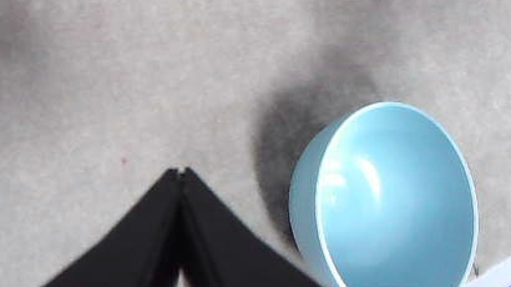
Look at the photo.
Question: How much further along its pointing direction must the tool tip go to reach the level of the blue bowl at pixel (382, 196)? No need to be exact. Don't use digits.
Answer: nine inches

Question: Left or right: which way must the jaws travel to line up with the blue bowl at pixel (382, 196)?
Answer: right

